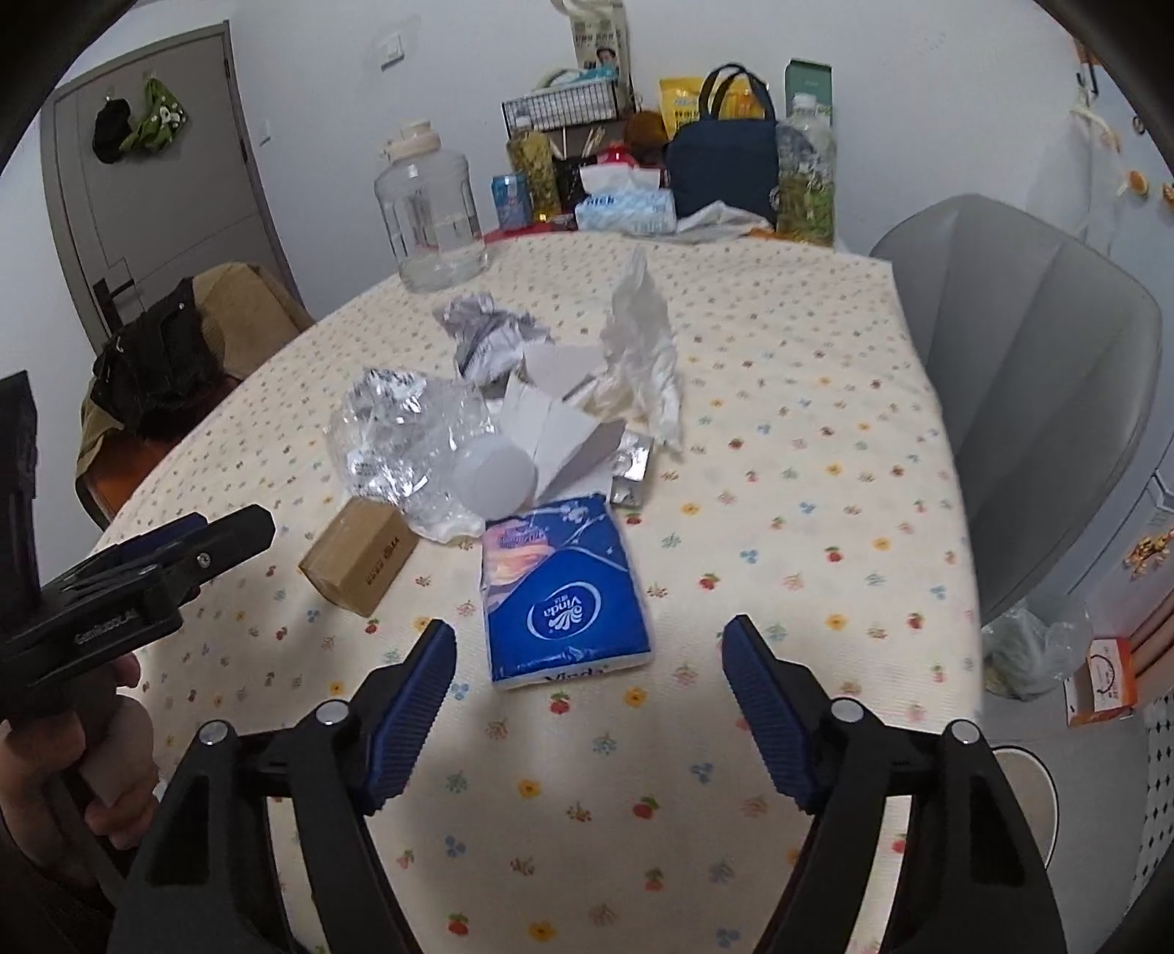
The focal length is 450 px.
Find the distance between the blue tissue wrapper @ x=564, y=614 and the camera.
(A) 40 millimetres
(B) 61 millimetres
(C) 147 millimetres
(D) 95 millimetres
C
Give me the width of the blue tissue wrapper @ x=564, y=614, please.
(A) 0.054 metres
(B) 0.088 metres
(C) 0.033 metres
A
